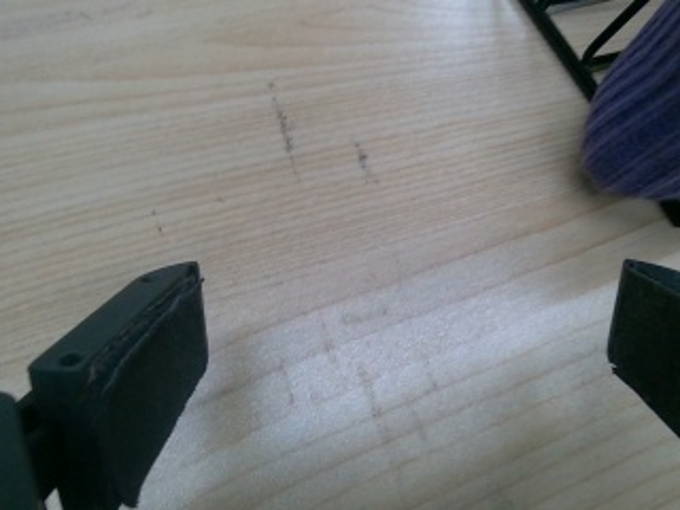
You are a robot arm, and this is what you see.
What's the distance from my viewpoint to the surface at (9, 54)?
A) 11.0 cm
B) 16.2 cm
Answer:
B)
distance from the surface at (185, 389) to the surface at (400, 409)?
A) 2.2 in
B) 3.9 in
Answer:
A)
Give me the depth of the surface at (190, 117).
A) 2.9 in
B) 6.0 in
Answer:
B)
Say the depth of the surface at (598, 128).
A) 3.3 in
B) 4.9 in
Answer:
B)
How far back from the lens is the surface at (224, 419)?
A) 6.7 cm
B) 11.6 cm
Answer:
B)
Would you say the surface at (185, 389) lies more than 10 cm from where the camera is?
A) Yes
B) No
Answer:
B)
